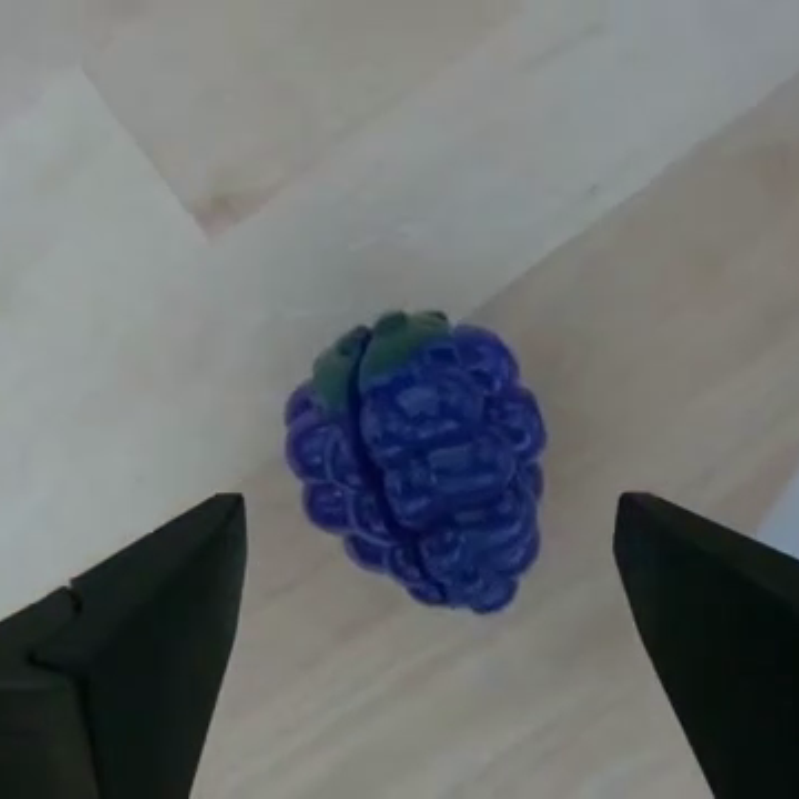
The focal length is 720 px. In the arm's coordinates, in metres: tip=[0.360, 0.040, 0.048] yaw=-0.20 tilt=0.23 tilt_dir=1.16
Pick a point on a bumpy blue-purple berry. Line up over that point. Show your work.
Bumpy blue-purple berry: at (418, 462)
Spot straight below the gripper: (428, 508)
Gap right in the image ≈ -0.003 m
Gap up in the image ≈ 0.008 m
Image right, in the arm's axes = (cos(yaw), sin(yaw)) = (cos(-0.20), sin(-0.20)) = (0.980, -0.199)
Image up, in the arm's axes = (-sin(yaw), cos(yaw)) = (0.199, 0.980)
Move = gap right × image right + gap up × image up = -0.003 × (0.980, -0.199) + 0.008 × (0.199, 0.980) = (-0.001, 0.008) m
Goal = tip + move = (0.360, 0.040) + (-0.001, 0.008) = (0.359, 0.048) m
Length of the move = √((-0.001)² + 0.008²) = 0.008 m
Lined up to begin with (within 0.02 m)? 0.008 < 0.02, so yes
